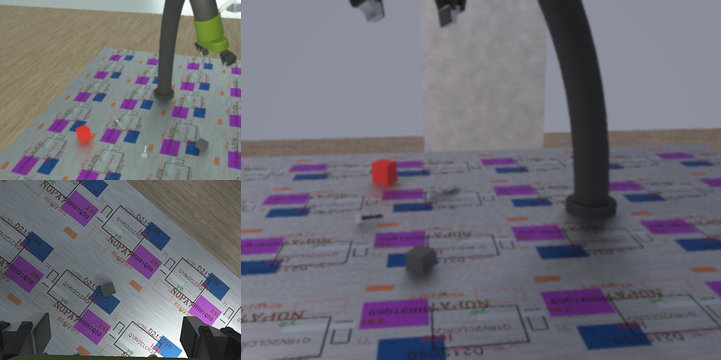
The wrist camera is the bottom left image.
left or right from the gripper to the block: left
fingertips to the block along approach axis: 28 cm
